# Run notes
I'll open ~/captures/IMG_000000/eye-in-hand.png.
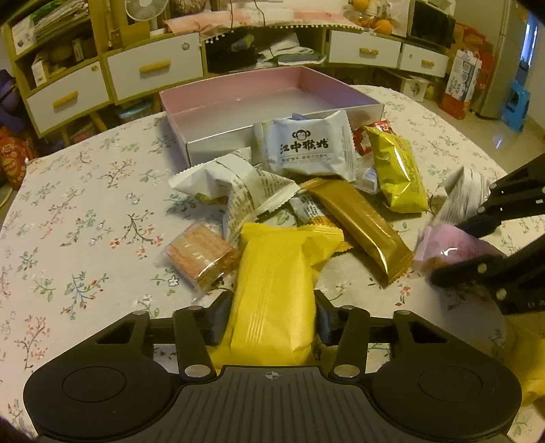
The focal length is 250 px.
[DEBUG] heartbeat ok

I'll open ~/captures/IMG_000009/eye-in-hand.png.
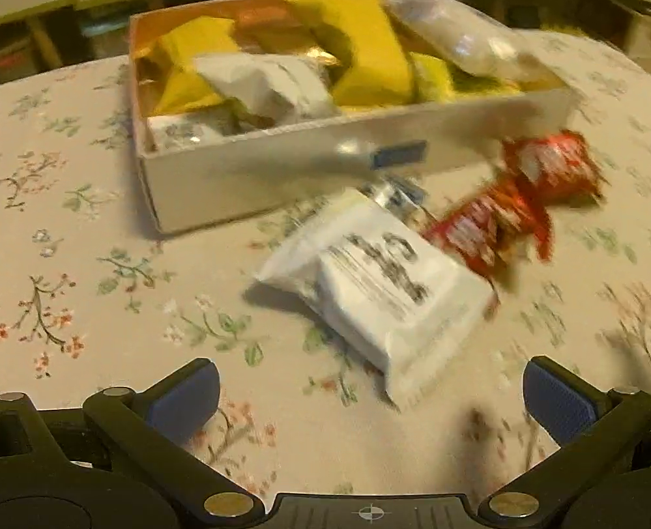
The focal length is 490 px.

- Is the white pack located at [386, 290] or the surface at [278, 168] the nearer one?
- The white pack located at [386, 290]
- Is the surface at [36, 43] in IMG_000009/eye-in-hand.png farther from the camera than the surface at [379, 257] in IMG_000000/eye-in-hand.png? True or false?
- True
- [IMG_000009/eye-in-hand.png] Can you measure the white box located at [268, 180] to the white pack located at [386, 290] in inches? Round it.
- 3 inches
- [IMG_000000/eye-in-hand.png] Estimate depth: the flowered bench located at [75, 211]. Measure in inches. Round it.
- 9 inches
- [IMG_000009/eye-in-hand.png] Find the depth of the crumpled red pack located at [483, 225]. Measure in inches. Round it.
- 8 inches
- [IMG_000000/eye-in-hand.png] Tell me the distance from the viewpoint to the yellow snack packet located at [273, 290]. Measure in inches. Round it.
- 5 inches
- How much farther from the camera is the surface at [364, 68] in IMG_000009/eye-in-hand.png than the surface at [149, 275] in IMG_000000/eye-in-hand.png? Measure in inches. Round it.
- 3 inches
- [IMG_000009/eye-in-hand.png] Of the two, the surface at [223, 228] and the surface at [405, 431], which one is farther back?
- The surface at [223, 228]
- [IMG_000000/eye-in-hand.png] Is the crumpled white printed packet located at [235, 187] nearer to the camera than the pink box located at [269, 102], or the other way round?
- The crumpled white printed packet
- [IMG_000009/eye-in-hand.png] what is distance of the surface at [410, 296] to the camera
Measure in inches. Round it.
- 7 inches
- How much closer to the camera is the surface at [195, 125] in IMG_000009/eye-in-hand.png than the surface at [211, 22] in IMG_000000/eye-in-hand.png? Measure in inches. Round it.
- 17 inches
